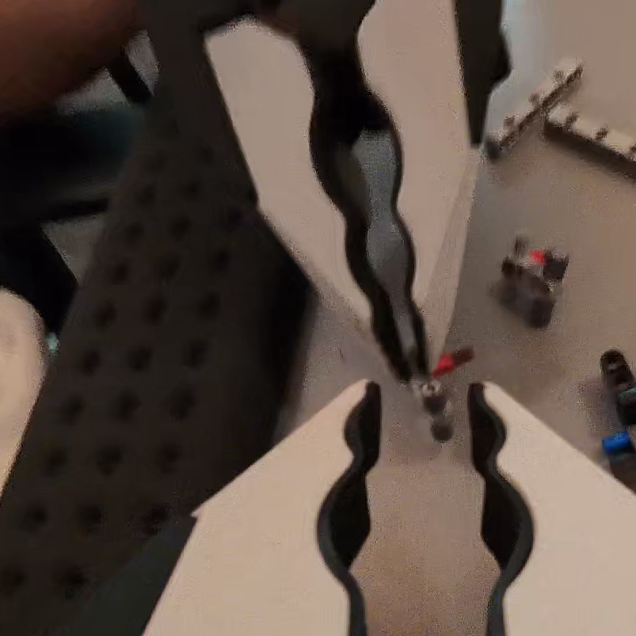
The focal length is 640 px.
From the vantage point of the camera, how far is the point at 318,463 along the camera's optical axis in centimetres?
10.4

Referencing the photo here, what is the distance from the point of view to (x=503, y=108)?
301 mm

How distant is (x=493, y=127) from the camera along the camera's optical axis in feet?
0.929

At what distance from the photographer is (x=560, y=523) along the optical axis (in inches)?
3.27

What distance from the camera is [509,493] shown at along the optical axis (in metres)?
0.092

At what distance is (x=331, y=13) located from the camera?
0.190 metres

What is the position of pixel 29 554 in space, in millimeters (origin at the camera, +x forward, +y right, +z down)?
(220, -93, 81)

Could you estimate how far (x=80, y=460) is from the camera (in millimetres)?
237

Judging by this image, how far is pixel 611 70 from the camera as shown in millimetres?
289

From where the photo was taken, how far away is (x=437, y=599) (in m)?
0.178
